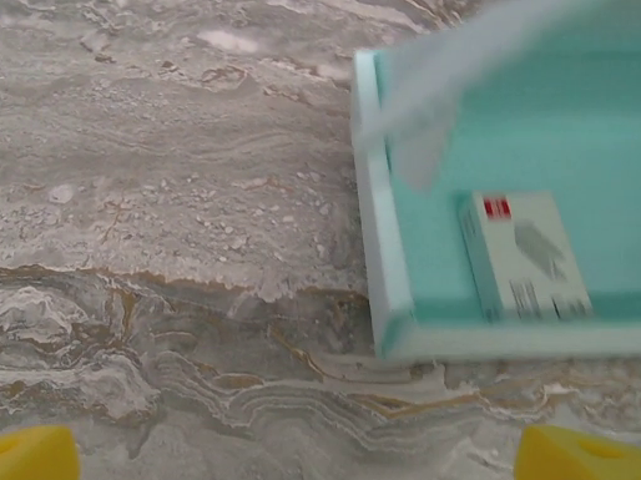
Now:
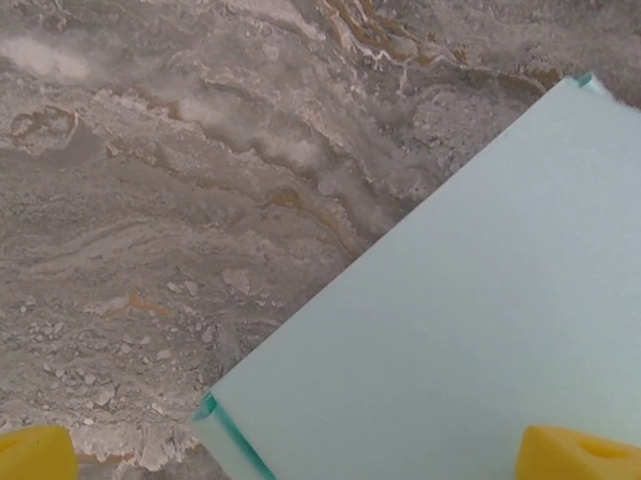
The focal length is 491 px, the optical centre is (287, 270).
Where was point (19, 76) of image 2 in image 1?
[212, 50]
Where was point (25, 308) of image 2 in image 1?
[190, 179]
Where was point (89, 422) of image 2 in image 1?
[223, 259]
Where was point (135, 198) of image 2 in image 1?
[279, 119]
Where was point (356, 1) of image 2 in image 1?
[454, 13]
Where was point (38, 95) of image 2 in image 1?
[222, 60]
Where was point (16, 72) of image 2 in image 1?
[211, 48]
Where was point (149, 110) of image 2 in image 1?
[296, 70]
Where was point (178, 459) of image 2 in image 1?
[290, 296]
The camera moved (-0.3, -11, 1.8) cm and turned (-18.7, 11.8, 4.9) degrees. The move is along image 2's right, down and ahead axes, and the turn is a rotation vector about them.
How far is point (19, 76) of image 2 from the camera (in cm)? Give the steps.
Match in image 1: (212, 50)
Lens distortion: small
Without the rotation = (212, 50) rotated by (18.7, -11.8, -4.9) degrees = (35, -197)
Disparity in y = -197 - 76 = -273 px
Pixels from centre = -197 - 270 = -467 px
Depth = (focal length × move down - pixels from centre × move ahead) / disparity = (491 × (-11) - (-467) × 1.8) / (-273) = (-5401 - (-840.6)) / (-273) = -4560.4 / (-273) = 16.7 cm
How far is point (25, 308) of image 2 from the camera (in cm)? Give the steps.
Match in image 1: (190, 179)
Lens distortion: small
Without the rotation = (190, 179) rotated by (18.7, -11.8, -4.9) degrees = (40, -3)
Disparity in y = -3 - 308 = -311 px
Pixels from centre = -3 - 270 = -273 px
Depth = (focal length × move down - pixels from centre × move ahead) / disparity = (491 × (-11) - (-273) × 1.8) / (-311) = (-5401 - (-491.4)) / (-311) = -4909.6 / (-311) = 15.8 cm
